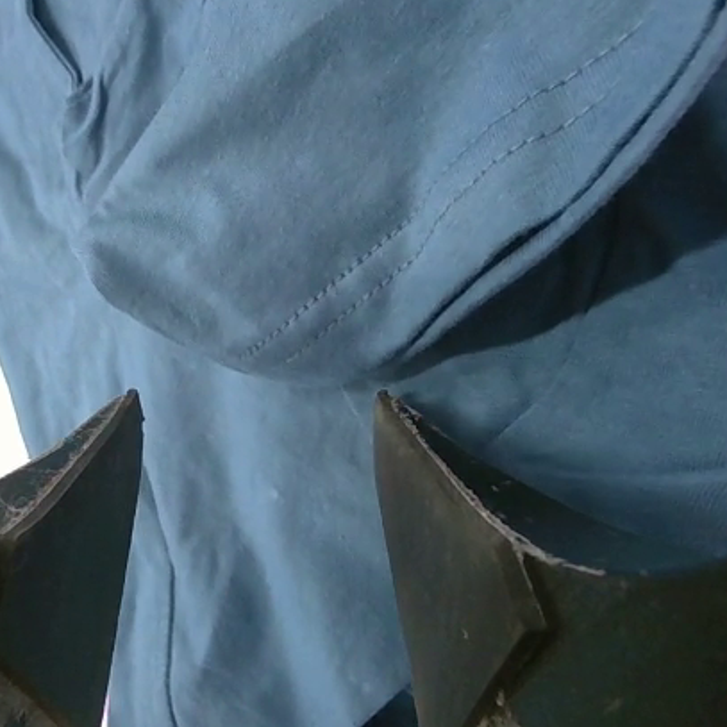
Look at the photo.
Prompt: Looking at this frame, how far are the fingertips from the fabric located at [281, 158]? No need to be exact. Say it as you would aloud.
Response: Six centimetres.

